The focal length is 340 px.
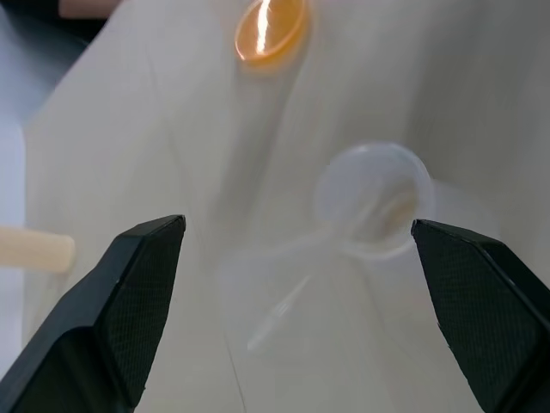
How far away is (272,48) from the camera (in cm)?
37.8

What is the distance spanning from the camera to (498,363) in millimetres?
66

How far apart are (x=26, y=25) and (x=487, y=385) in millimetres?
1184

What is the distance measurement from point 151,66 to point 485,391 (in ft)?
2.098

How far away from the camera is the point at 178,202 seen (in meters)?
0.428

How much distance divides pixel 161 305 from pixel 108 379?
0.021m

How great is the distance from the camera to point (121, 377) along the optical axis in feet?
0.206

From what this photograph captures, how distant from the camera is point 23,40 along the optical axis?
0.852 meters

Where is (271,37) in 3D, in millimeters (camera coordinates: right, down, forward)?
(-4, -196, 385)

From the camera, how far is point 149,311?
0.073m

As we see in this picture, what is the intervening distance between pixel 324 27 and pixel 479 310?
1.163 feet

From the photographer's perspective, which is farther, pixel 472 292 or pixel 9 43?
pixel 9 43

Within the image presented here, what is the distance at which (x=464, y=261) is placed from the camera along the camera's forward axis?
0.076 m

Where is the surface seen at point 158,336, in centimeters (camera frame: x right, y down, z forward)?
(-2.8, 3.0, 8.0)

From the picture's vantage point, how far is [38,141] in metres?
0.770

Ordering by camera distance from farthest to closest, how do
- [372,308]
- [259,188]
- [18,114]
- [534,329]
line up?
[18,114]
[259,188]
[372,308]
[534,329]

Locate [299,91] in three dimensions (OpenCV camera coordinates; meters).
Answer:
(0.025, -0.121, 0.351)

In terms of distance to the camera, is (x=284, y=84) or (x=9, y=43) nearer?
(x=284, y=84)

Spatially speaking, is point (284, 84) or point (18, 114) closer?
point (284, 84)

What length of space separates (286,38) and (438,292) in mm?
351

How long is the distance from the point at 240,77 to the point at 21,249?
1.349ft

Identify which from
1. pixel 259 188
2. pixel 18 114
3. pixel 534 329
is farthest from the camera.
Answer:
pixel 18 114

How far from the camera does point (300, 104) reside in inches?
13.61
